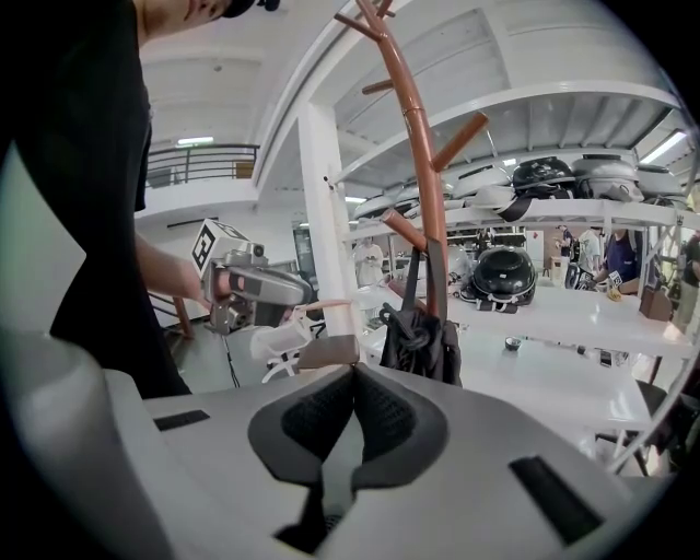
Point column 480, row 181 closer than the backpack at column 420, row 339? Answer: Nope.
What is the depth value of point column 435, row 161? Roughly is fine. Answer: Looks like 178 mm.
Please compare point column 225, row 172 and point column 485, row 345 and say which is nearer to the camera. Answer: Point column 485, row 345, I think.
Can you tell how far point column 391, row 172 is from the camera? Roughly is fine. Answer: Approximately 1110 mm.
Point column 315, row 218 — depth? Roughly is fine. Answer: It's 1248 mm away.
Tell me the distance between the camera and point column 468, row 164. Roughly is fine. Answer: It's about 913 mm away.
Give an estimate of the distance between the backpack at column 420, row 339 and point column 315, row 218. Roughly is fine. Answer: Looks like 1268 mm.
Find the distance between point column 435, row 161 and point column 225, row 172. Roughly is fine. Answer: Around 4171 mm.
